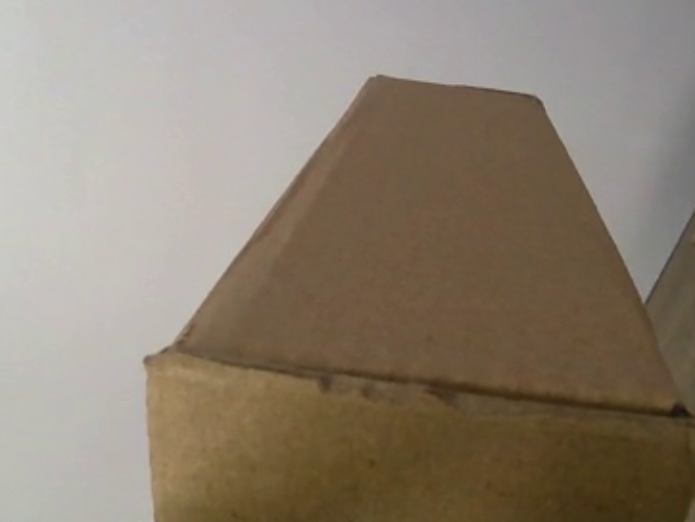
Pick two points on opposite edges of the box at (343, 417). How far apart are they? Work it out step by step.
Actual span ≈ 4.5 cm
Edges: (149, 420), (686, 414)
Span in the image = √((686 − 149)² + (420 − 414)²) = 537 px
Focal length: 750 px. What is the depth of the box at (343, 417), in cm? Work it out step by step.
Distance = focal length × actual span ÷ span in the image = 750 × 4.5 ÷ 537 = 6.3 cm
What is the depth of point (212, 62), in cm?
43.3
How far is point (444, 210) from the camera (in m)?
0.096
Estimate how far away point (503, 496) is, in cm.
6.2
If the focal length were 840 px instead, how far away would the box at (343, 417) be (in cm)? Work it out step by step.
Distance = focal length × actual span ÷ span in the image = 840 × 4.5 ÷ 537 = 7.0 cm
